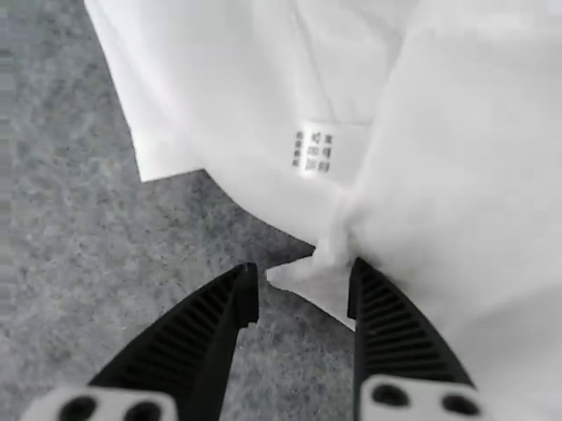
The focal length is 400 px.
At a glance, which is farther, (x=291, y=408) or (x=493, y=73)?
(x=291, y=408)

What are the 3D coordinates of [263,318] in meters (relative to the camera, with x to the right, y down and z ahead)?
(-0.003, 0.038, 0.136)

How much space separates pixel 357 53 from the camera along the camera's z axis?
4.50 inches

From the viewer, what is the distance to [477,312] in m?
0.131

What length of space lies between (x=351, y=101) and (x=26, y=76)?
97mm

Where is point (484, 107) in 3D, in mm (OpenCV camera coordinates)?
(62, -29, 116)

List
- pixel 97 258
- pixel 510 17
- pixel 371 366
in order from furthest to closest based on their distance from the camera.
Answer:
pixel 97 258 > pixel 510 17 > pixel 371 366

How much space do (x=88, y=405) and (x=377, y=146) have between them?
9.7cm

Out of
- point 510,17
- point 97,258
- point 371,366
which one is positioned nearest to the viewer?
point 371,366

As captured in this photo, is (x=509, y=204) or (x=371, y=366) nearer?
(x=371, y=366)

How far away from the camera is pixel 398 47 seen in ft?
0.375

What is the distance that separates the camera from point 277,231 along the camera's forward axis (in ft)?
0.420

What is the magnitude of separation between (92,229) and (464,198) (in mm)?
116

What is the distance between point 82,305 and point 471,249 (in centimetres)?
12.8

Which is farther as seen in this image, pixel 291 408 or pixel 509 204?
pixel 291 408

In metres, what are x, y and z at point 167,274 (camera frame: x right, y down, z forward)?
(-0.034, 0.023, 0.132)

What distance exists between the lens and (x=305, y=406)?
0.144 metres

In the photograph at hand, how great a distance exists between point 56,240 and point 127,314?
1.32 inches

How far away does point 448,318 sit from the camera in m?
0.133

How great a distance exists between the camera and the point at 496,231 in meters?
0.122

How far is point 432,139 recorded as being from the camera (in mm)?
117

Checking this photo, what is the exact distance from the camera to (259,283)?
0.436 ft

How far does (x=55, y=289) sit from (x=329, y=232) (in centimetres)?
9.3
